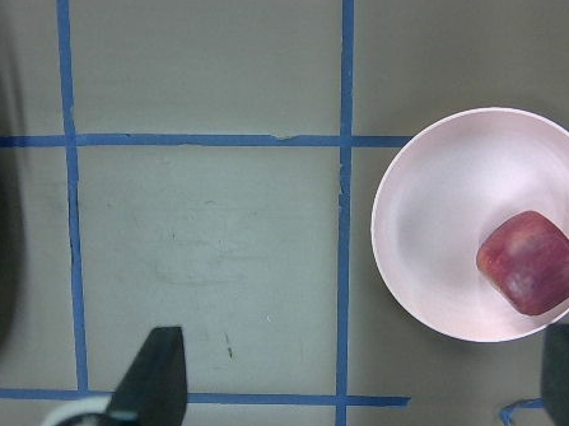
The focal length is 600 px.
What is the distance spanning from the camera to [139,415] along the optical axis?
112 millimetres

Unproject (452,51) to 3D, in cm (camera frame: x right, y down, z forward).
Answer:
(14.1, -13.5, 48.8)

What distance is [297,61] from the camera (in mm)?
501

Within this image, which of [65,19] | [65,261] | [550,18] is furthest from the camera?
[65,261]

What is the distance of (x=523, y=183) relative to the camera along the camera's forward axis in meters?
0.496

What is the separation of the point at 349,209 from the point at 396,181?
0.164ft

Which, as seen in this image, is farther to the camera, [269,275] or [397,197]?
[269,275]

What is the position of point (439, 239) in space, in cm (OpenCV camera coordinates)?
(13.5, 2.3, 51.0)

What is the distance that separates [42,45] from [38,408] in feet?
1.089

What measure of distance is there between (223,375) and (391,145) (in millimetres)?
259

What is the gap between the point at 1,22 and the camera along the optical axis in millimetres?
516

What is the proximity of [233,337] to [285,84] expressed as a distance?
0.231 m

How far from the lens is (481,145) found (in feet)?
1.615

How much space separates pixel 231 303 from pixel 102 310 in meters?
0.117

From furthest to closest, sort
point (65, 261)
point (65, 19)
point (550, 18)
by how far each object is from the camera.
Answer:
1. point (65, 261)
2. point (65, 19)
3. point (550, 18)

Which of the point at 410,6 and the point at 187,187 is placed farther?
the point at 187,187

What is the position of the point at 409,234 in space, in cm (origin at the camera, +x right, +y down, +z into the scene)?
(10.8, 1.9, 51.0)

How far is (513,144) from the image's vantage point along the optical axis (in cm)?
48.8

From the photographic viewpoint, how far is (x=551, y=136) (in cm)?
47.1

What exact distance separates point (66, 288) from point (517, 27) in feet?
1.488

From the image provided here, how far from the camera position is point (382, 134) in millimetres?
505

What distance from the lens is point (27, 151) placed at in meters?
0.533
